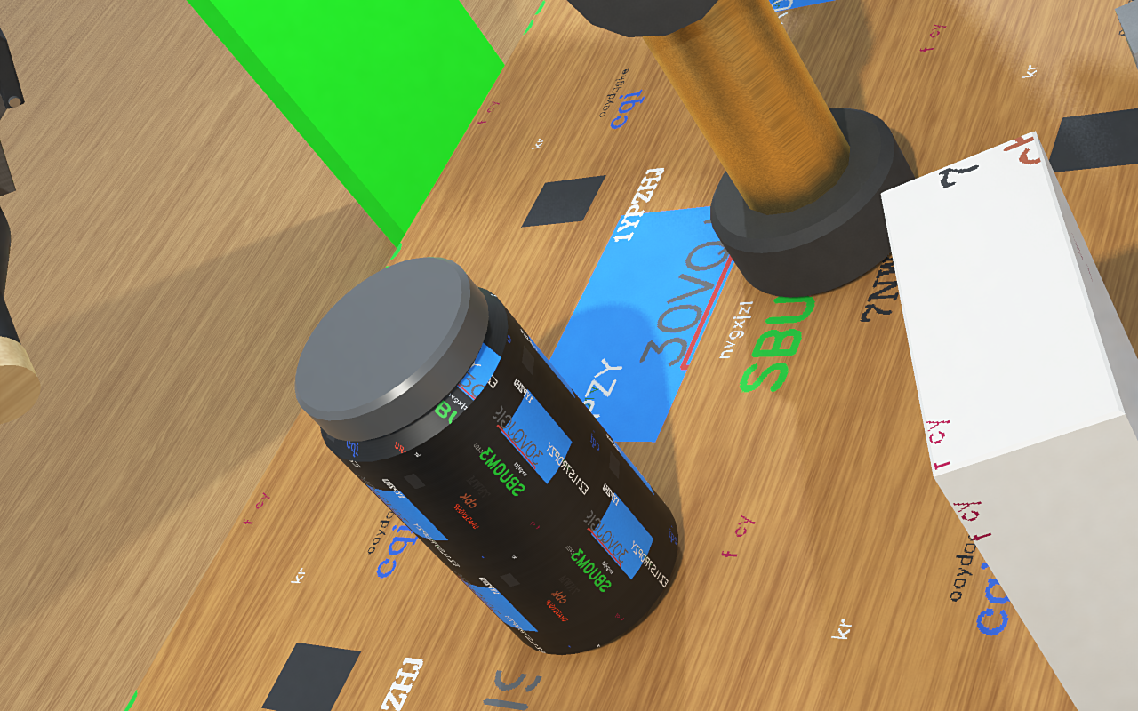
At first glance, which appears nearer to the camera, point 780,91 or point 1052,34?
point 780,91

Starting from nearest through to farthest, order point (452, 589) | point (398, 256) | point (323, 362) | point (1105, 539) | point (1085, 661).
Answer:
point (1105, 539) → point (1085, 661) → point (323, 362) → point (452, 589) → point (398, 256)

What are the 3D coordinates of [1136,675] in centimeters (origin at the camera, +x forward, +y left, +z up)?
(34.7, -12.9, -7.2)

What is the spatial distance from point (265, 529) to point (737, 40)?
32.5cm

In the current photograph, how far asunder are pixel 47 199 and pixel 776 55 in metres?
2.68

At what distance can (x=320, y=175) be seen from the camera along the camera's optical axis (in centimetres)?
246.4

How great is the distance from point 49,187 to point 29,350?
1.843 ft

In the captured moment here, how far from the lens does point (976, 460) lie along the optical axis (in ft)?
0.98

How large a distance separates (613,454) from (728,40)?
157mm

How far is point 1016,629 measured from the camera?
47.8 cm

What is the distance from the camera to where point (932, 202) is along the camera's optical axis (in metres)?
0.35

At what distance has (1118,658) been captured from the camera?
1.124 ft

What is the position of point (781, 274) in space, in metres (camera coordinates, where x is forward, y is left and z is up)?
(0.618, -0.086, 0.033)

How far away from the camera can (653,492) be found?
567mm

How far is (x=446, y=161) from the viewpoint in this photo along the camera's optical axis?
198.7 cm

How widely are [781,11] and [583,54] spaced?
126 millimetres

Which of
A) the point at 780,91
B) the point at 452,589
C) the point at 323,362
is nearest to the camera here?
the point at 323,362

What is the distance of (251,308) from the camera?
2.30 meters

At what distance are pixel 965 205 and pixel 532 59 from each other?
22.33 inches

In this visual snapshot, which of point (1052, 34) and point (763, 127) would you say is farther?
point (1052, 34)

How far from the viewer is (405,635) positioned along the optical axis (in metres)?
0.62

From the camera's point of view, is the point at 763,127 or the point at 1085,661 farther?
the point at 763,127

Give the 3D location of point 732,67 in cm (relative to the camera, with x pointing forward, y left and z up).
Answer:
(56.7, -6.0, 10.7)
